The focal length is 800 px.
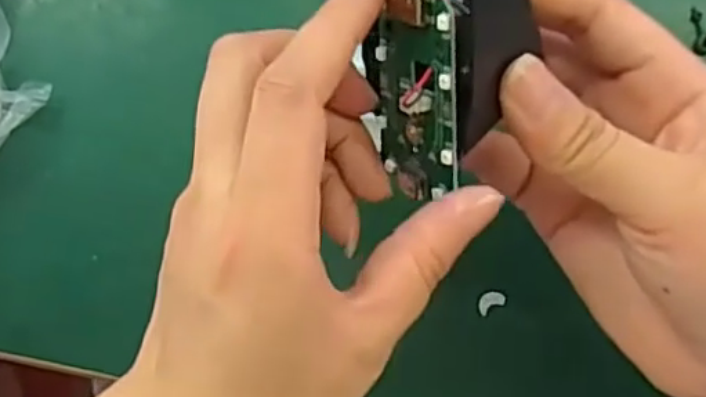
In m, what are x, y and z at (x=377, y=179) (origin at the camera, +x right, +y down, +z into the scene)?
(0.006, -0.006, 0.248)

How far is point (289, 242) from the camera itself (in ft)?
0.630

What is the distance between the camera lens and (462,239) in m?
0.222

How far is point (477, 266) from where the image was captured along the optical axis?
38.0 cm

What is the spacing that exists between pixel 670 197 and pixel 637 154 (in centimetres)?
1.3

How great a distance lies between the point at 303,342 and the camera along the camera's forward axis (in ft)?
0.638

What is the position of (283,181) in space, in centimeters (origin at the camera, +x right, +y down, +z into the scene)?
(-1.7, -0.4, 19.1)

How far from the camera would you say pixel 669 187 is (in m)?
0.213

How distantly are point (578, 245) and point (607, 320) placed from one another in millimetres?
24

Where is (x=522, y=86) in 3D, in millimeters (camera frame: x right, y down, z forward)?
(43, -29, 217)

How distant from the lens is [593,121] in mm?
224

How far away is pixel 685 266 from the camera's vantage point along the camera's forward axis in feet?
0.708

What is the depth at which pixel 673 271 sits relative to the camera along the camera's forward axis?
21.7 centimetres

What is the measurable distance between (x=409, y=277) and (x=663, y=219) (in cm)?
6.4

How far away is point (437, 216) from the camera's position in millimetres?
219
